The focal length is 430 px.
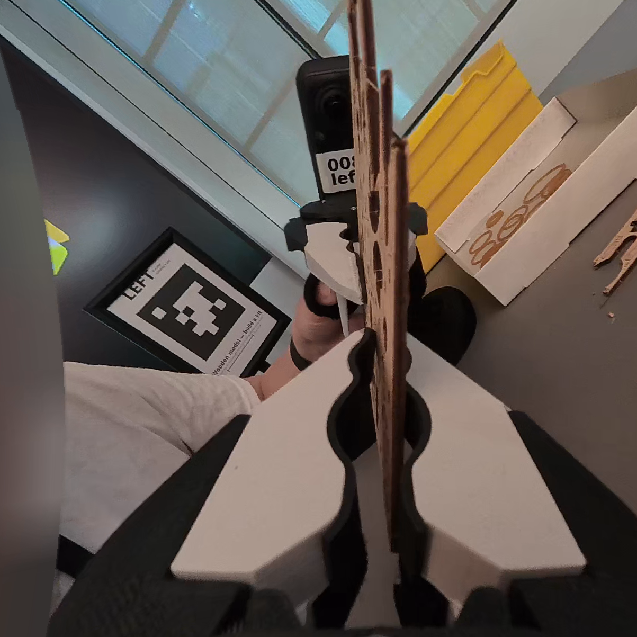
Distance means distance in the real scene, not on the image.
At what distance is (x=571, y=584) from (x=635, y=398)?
5.18 inches

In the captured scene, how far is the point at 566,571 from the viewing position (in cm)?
5.5

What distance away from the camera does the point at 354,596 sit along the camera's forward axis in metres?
0.216

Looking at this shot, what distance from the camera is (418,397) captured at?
0.096m

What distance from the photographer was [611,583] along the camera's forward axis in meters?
0.052

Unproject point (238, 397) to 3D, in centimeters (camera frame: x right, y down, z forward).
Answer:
(-8.5, 9.2, 47.9)

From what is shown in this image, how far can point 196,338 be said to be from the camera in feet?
2.977

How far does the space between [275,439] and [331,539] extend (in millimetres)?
27

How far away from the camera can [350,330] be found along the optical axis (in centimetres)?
26.3

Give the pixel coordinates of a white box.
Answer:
(575, 171)

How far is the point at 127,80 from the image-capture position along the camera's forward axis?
2.840 metres

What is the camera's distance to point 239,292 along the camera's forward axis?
3.239ft

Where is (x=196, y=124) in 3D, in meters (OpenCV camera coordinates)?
(-0.696, -1.117, 2.867)

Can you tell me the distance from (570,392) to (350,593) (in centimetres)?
15.7

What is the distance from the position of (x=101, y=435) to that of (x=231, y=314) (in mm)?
605
